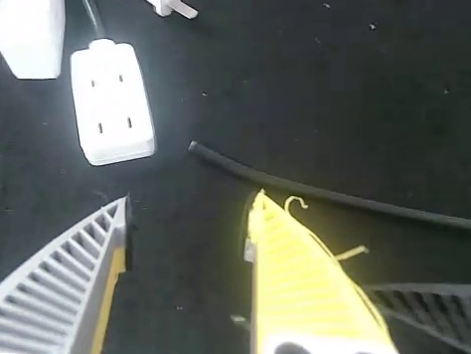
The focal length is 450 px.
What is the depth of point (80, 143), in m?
0.182
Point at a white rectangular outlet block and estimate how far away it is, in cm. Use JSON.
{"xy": [114, 123], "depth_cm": 18.1}
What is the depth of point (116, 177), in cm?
19.7
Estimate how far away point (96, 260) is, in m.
0.097
